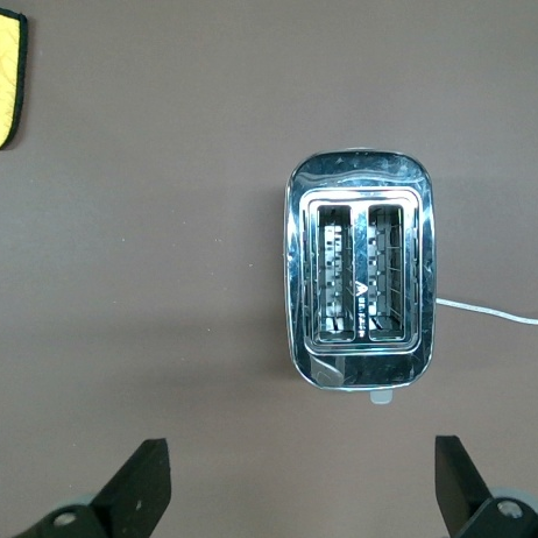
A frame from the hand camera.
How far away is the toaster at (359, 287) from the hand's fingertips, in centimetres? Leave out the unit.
31.0
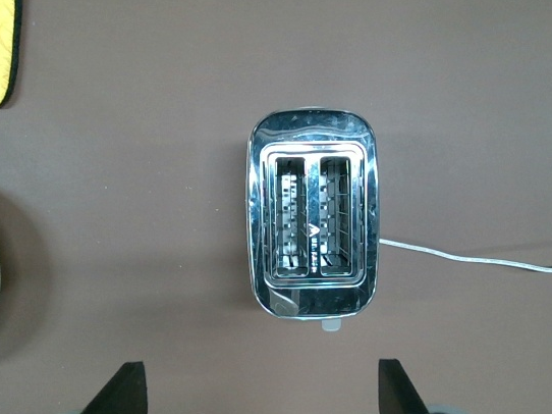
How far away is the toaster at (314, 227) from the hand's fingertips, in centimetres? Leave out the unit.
30.9
